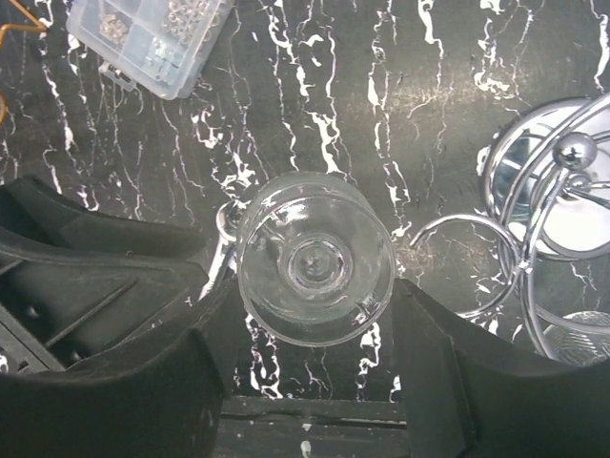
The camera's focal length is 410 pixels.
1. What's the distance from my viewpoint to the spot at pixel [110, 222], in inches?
Approximately 10.7 inches
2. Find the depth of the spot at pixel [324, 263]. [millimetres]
Approximately 150 millimetres
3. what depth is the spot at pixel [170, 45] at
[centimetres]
Approximately 40.5 centimetres
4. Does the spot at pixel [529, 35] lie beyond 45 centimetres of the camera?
No
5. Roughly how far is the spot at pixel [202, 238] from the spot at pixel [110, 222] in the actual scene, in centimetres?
Approximately 5.9 centimetres
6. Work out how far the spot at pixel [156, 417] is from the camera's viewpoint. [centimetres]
Approximately 6.8 centimetres
